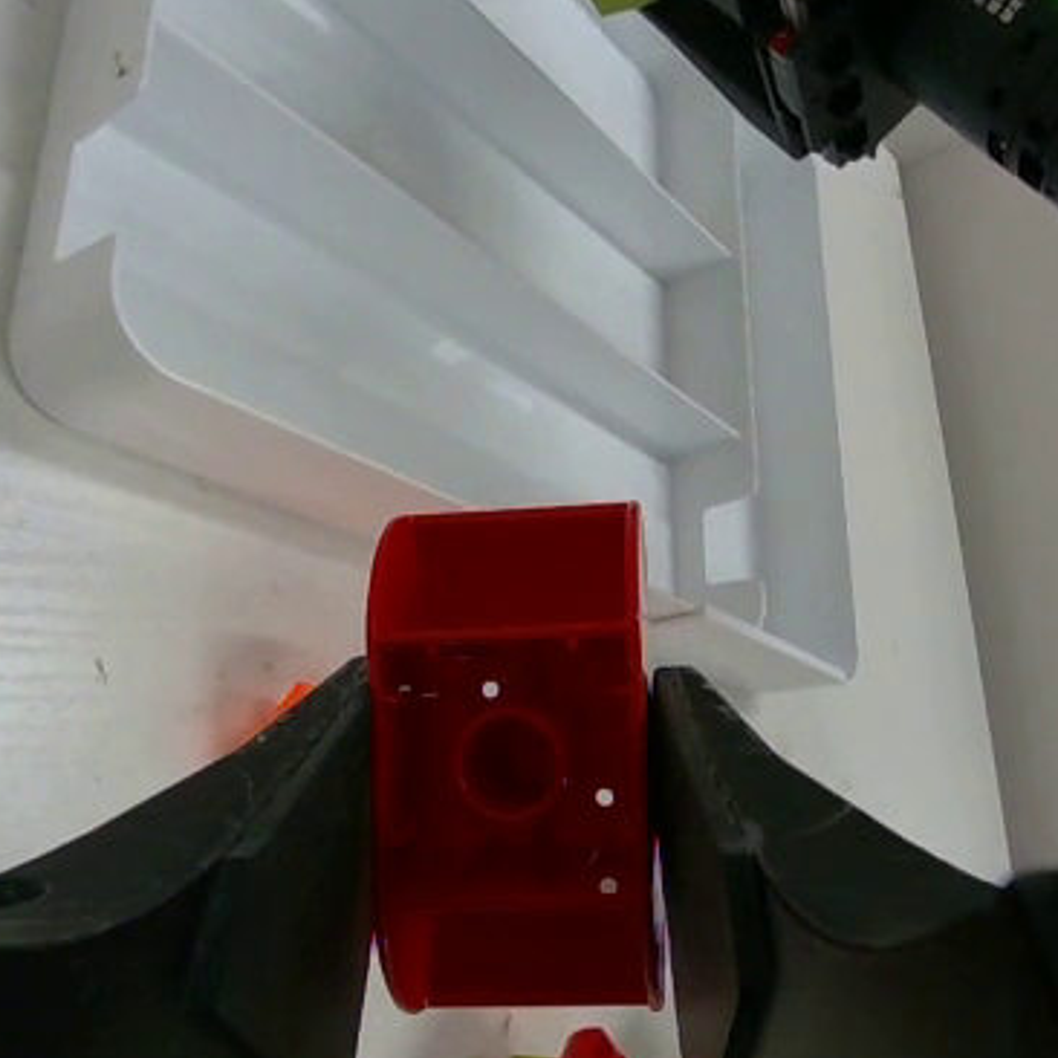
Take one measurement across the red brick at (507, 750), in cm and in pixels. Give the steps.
Actual span ≈ 5.8 cm
Edges: (497, 512), (518, 1003)
Span in pixels = √((518 − 497)² + (1003 − 512)²) = 491 px
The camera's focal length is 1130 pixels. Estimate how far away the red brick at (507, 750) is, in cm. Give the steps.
Distance from the camera = focal length × actual span / span in pixels = 1130 × 5.8 / 491 = 13.3 cm
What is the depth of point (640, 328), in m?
0.44
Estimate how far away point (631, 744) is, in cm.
12.9
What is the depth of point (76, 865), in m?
0.08
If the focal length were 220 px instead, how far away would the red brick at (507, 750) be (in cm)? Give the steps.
Distance from the camera = focal length × actual span / span in pixels = 220 × 5.8 / 491 = 2.6 cm
